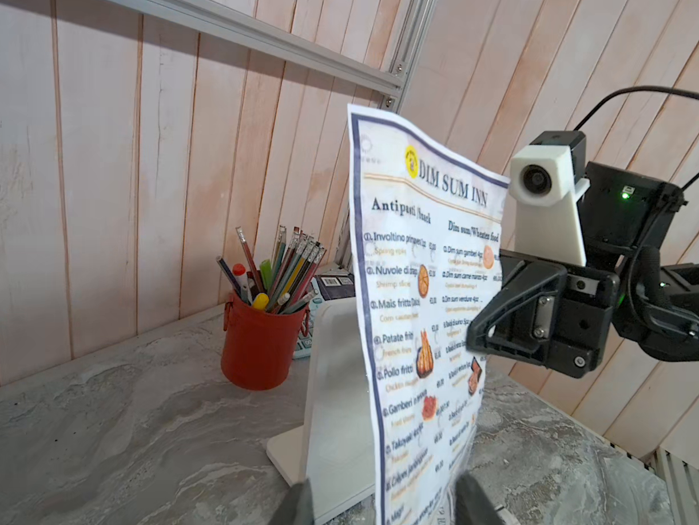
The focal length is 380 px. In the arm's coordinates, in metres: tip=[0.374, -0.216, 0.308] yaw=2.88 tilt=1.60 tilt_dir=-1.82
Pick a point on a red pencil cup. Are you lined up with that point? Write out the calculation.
Red pencil cup: pixel (257, 348)
Going straight down, the gripper lands: below the image
Error right in the image ≈ -0.094 m
Error up in the image ≈ 0.323 m
Image right, in the arm's axes = (cos(yaw), sin(yaw)) = (cos(2.88), sin(2.88)) = (-0.966, 0.259)
Image up, in the arm's axes = (-sin(yaw), cos(yaw)) = (-0.259, -0.966)
Move = error right · image right + error up · image up = -0.094 · (-0.966, 0.259) + 0.323 · (-0.259, -0.966) = (0.007, -0.336) m
New position = tip + move = (0.374, -0.216) + (0.007, -0.336) = (0.381, -0.552) m
Length of the move = √(0.007² + (-0.336)²) = 0.336 m
Lined up (within 0.02 m)? 0.336 ≥ 0.02, so no
